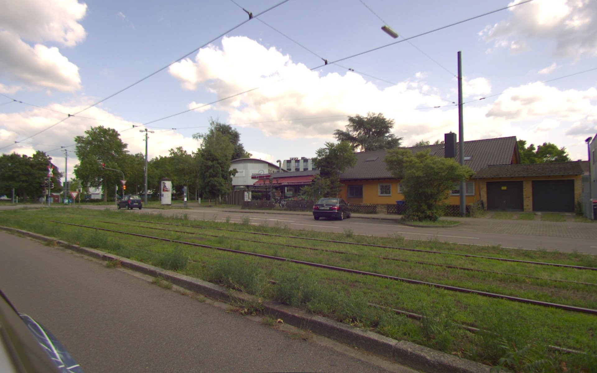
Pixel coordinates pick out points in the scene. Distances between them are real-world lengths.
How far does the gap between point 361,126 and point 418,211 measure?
45.8 meters

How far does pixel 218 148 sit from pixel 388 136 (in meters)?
34.8

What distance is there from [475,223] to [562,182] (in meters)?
9.83

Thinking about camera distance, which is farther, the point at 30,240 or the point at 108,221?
the point at 108,221

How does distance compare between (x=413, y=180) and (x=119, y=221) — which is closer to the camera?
(x=413, y=180)

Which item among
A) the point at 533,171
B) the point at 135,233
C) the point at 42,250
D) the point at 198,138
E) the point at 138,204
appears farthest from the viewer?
the point at 198,138

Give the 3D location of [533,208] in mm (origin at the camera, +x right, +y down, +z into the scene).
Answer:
(17532, 1650, 22720)

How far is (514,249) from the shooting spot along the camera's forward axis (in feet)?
25.2

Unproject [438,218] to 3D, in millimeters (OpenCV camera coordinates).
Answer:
(8266, 1813, 17721)

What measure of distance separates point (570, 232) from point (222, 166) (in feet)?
127

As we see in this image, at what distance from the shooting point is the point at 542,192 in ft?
74.1

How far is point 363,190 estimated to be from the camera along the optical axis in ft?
113

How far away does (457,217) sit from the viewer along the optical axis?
2106 centimetres

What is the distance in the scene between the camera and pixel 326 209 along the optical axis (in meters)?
19.3

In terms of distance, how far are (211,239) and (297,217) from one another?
14.6 metres

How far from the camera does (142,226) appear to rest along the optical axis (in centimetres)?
1601

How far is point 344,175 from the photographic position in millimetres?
36261

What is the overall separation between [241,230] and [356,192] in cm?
2881

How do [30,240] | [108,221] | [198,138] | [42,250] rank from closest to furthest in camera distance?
[42,250] < [30,240] < [108,221] < [198,138]

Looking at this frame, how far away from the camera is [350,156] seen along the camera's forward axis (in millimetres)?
33762

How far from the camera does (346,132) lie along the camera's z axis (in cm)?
6407

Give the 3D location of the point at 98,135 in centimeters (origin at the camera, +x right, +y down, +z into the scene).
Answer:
(-4740, -1179, 7541)

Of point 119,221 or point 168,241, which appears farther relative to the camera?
point 119,221
